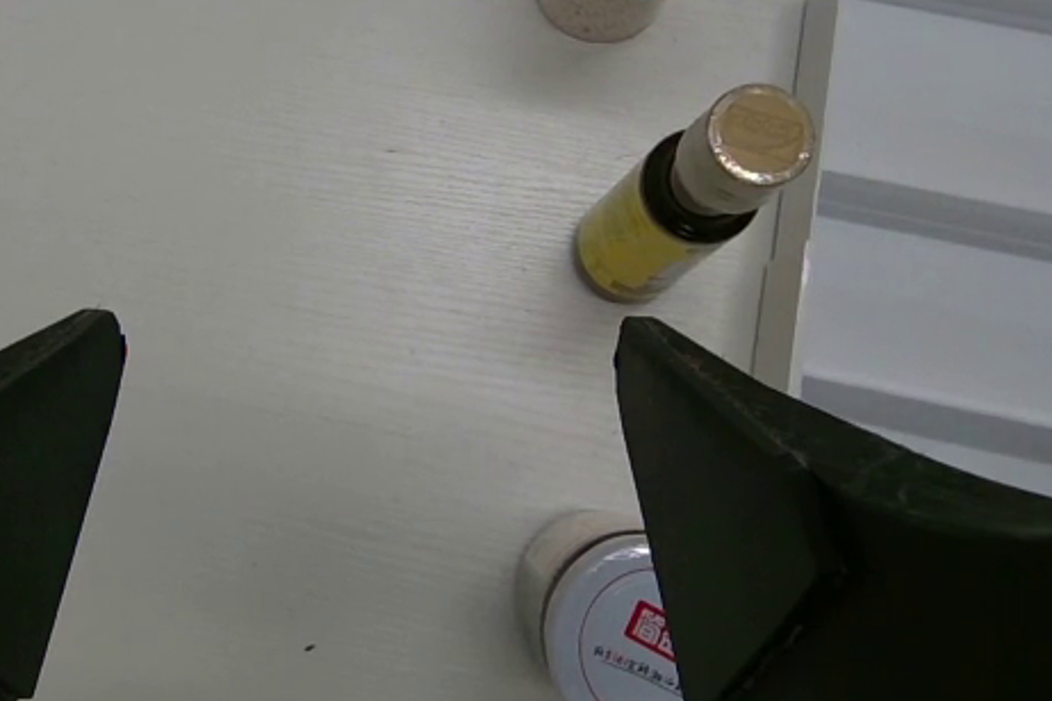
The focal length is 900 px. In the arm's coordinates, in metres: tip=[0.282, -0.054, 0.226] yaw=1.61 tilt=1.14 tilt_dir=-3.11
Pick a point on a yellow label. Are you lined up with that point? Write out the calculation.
Yellow label: at (627, 253)
Where the gripper would land if lowered vertically: (374, 412)
Gap right in the image: about 0.087 m
Gap up in the image: about 0.050 m
Image right, in the arm's axes = (cos(yaw), sin(yaw)) = (cos(1.61), sin(1.61)) = (-0.039, 0.999)
Image up, in the arm's axes = (-sin(yaw), cos(yaw)) = (-0.999, -0.039)
Move = gap right * image right + gap up * image up = 0.087 * (-0.039, 0.999) + 0.050 * (-0.999, -0.039) = (-0.053, 0.085) m
Goal = tip + move = (0.282, -0.054) + (-0.053, 0.085) = (0.229, 0.031) m
Length of the move = sqrt((-0.053)^2 + 0.085^2) = 0.100 m
Lined up (within 0.02 m)? 0.100 >= 0.02, so no
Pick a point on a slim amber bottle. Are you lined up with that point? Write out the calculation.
Slim amber bottle: at (709, 178)
Where the gripper would land if lowered vertically: (374, 412)
Gap right in the image: about 0.087 m
Gap up in the image: about 0.051 m
Image right, in the arm's axes = (cos(yaw), sin(yaw)) = (cos(1.61), sin(1.61)) = (-0.039, 0.999)
Image up, in the arm's axes = (-sin(yaw), cos(yaw)) = (-0.999, -0.039)
Move = gap right * image right + gap up * image up = 0.087 * (-0.039, 0.999) + 0.051 * (-0.999, -0.039) = (-0.054, 0.085) m
Goal = tip + move = (0.282, -0.054) + (-0.054, 0.085) = (0.228, 0.031) m
Length of the move = sqrt((-0.054)^2 + 0.085^2) = 0.101 m
Lined up (within 0.02 m)? 0.101 >= 0.02, so no
